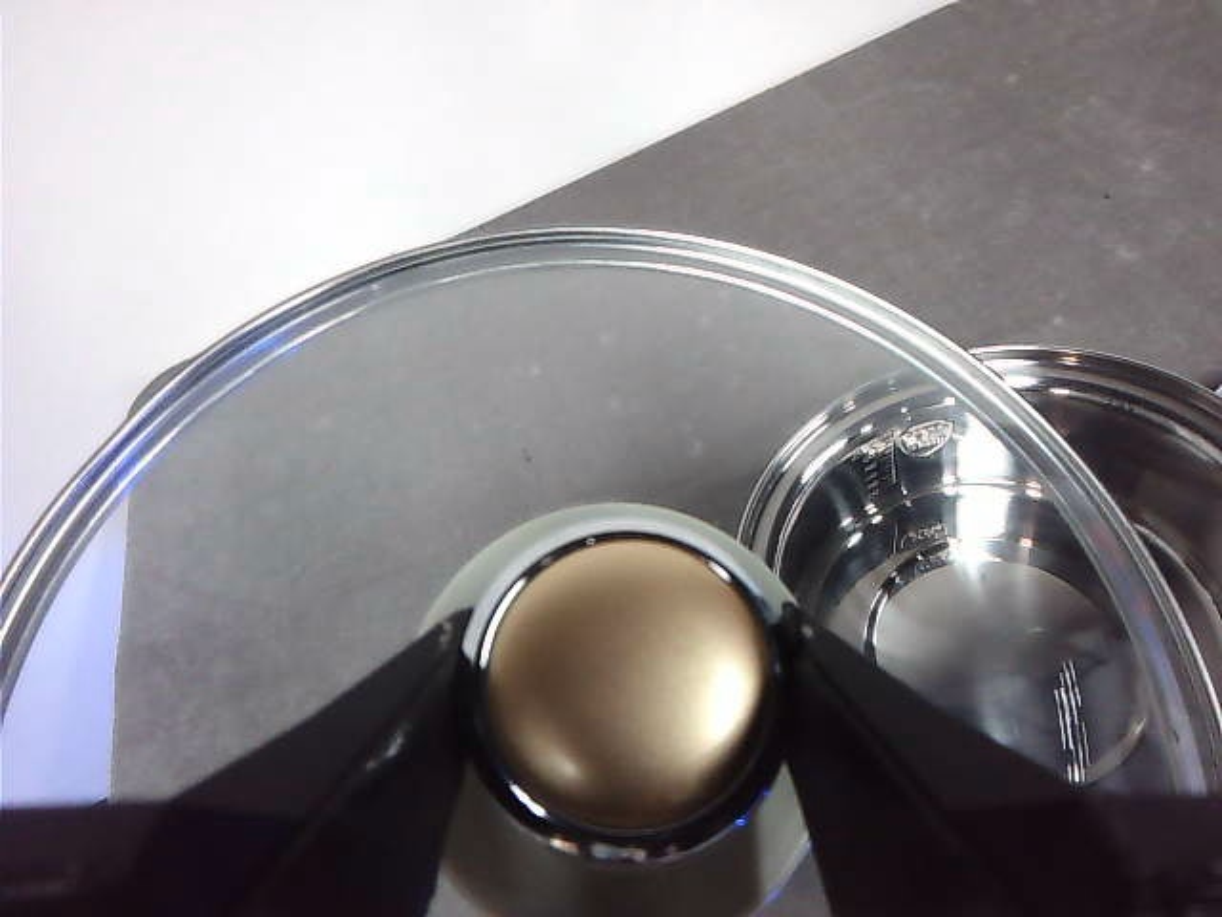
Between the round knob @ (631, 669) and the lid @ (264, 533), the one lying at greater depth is the lid.
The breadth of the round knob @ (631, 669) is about 35 mm.
